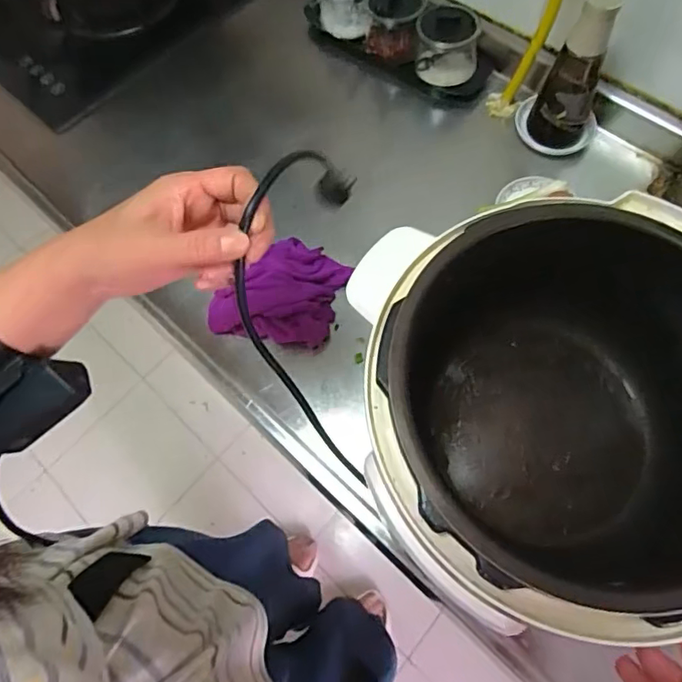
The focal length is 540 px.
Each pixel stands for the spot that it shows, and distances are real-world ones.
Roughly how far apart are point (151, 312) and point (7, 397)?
27.0cm

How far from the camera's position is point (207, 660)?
36.9cm

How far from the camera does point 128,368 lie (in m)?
1.504

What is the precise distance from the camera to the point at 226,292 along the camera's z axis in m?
0.595

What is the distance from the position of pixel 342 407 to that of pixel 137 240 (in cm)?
30.6

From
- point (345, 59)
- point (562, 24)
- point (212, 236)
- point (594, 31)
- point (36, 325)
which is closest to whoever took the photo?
point (212, 236)

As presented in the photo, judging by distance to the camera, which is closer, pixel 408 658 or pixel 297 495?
pixel 408 658

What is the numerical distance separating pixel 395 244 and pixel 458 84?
46.8 centimetres

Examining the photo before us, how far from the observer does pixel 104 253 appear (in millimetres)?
331

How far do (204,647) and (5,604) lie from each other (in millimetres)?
175

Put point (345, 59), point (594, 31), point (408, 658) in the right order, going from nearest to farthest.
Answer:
point (594, 31) < point (345, 59) < point (408, 658)

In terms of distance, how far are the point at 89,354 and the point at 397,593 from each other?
3.271 ft

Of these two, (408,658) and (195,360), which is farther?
(408,658)

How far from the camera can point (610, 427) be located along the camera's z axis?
0.443 meters

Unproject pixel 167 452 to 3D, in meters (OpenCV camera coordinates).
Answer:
(-0.449, 0.277, 1.471)

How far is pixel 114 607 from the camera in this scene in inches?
15.16

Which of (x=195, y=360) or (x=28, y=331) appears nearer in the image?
(x=28, y=331)

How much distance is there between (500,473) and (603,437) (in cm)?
9.0

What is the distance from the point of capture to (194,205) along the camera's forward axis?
13.41 inches

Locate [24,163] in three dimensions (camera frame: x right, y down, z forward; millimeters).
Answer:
(-465, -266, 792)

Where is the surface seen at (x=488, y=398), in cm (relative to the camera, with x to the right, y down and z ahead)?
(12.9, 4.7, 47.2)

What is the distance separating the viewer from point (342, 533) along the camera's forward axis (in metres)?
1.325

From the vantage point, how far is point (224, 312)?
1.985ft
